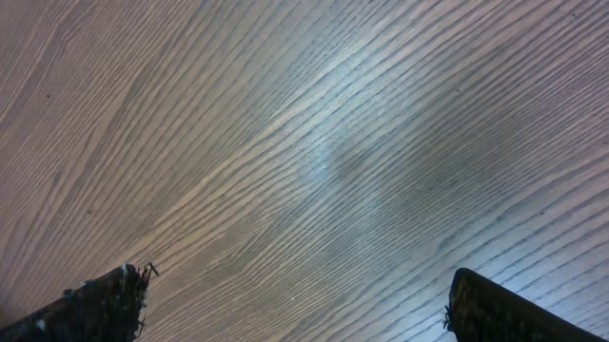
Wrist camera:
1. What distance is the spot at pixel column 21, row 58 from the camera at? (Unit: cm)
Roughly 33.6 centimeters from the viewpoint.
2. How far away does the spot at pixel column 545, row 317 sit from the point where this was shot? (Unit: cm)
6.4 centimeters, roughly.
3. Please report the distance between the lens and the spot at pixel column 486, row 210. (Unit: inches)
That's 9.1 inches.
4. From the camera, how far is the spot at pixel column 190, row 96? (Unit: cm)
I'd say 28.5 centimeters.
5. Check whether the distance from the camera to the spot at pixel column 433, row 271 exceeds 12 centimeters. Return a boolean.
True
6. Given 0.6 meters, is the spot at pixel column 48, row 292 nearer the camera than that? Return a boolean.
True
